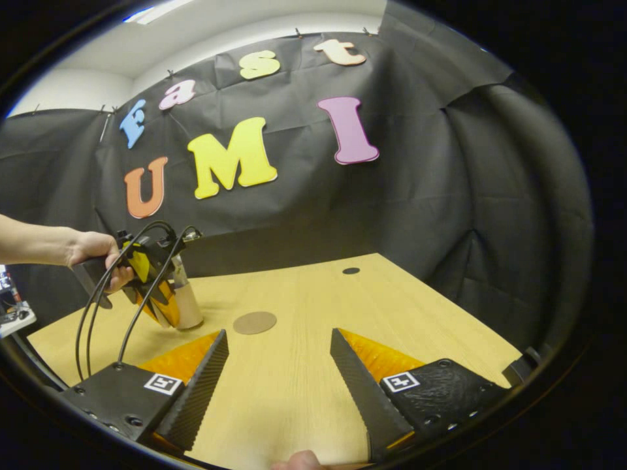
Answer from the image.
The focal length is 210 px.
> Distance between the point at x=250, y=132 and the point at x=345, y=273 please
I need it in mm. Answer in JSON.
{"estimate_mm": 708}
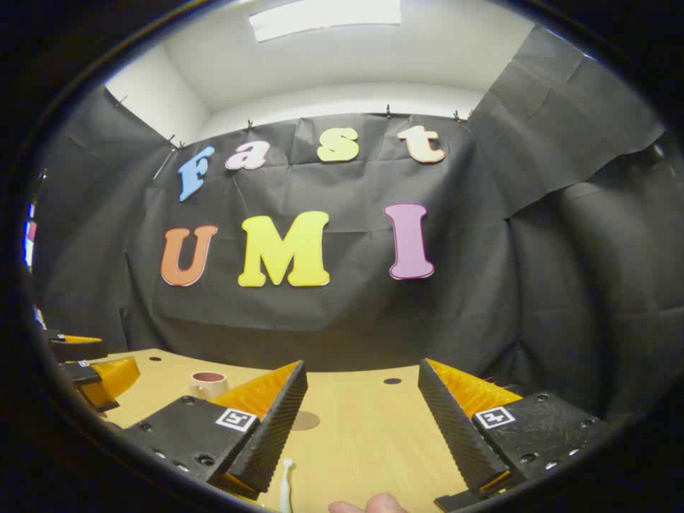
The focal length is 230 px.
> Distance between the point at x=188, y=231 and the point at x=276, y=177 please
I need it in mm. Answer in JSON.
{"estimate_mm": 534}
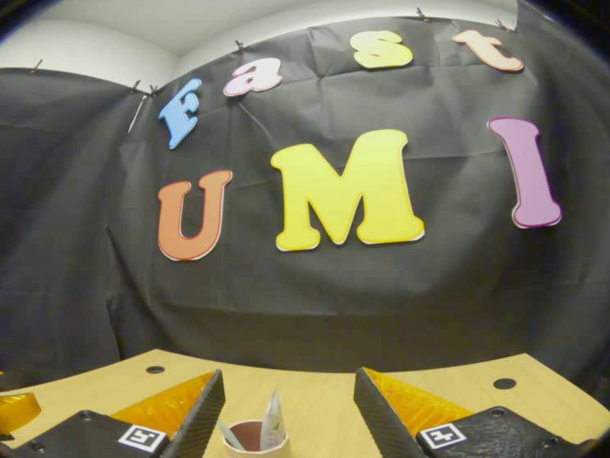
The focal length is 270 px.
> Distance between the point at x=209, y=98 and the point at x=248, y=138 please
I need it in mm. Answer in JSON.
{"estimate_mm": 386}
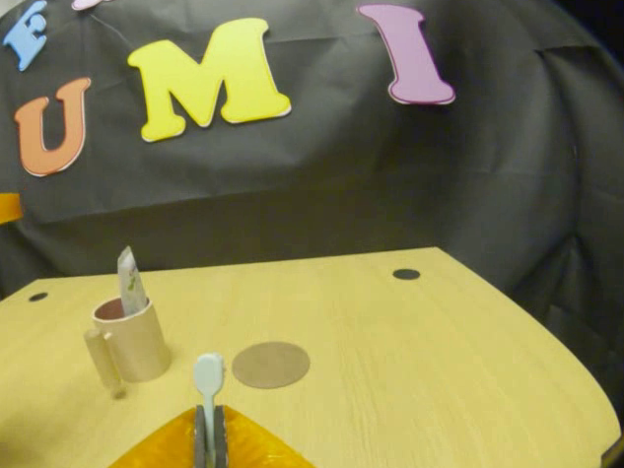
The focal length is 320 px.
> Distance between the point at x=283, y=458 and the point at x=55, y=337 please
I need it in mm. Answer in JSON.
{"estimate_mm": 535}
